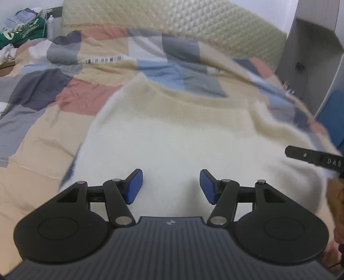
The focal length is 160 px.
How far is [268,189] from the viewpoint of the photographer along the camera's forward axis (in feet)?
0.271

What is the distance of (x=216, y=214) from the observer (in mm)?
64

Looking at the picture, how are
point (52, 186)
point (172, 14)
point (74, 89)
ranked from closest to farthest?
point (52, 186) < point (74, 89) < point (172, 14)

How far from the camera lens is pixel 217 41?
3.244ft

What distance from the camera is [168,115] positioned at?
12.65 inches

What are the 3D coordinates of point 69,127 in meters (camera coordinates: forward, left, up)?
(0.309, 0.229, 0.017)

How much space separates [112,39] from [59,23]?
2.141 ft

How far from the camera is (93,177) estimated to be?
172 millimetres

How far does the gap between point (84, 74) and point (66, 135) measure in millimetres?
308

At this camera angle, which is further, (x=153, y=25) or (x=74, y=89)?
(x=153, y=25)

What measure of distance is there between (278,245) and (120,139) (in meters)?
0.244

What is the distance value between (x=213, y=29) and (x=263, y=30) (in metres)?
0.470

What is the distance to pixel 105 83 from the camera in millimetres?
495

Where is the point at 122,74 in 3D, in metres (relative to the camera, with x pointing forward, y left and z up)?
(0.543, 0.183, 0.222)

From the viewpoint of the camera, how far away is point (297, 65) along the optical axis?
119.7 cm

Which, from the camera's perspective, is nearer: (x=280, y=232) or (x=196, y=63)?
(x=280, y=232)

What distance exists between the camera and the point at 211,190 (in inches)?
4.19
